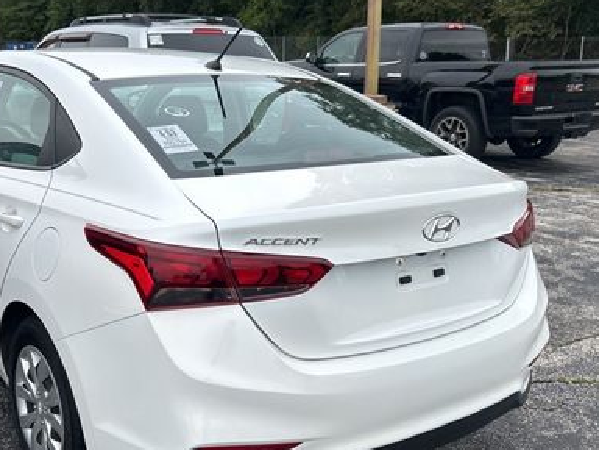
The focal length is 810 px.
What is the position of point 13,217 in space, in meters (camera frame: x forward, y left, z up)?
(3.00, 1.09, 0.03)

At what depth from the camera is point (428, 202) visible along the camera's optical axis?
8.73 feet

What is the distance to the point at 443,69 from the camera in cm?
1135

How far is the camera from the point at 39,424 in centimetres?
292

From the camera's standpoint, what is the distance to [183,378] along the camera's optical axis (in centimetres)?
225

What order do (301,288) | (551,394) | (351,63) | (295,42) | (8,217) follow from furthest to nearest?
(295,42)
(351,63)
(551,394)
(8,217)
(301,288)

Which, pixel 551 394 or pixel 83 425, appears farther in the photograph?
pixel 551 394

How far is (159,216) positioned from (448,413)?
3.81ft

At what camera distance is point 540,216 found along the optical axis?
8.32m

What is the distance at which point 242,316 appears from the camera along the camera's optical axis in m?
2.29

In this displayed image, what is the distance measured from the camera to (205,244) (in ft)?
7.51

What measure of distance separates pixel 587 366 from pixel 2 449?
10.0 ft

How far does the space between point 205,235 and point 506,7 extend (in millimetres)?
33853

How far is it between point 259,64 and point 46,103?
112 centimetres

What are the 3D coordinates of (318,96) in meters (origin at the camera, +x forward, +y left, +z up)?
(3.66, -0.08, 0.57)

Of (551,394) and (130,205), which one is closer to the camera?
(130,205)

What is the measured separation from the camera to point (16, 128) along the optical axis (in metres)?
3.35

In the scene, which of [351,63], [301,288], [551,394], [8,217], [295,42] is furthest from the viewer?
[295,42]

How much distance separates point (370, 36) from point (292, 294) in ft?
29.4

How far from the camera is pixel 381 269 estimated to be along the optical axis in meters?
2.55

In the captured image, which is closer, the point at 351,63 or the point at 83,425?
the point at 83,425

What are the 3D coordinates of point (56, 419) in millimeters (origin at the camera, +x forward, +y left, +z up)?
(2799, 871, -697)

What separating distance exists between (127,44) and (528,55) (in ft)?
87.2
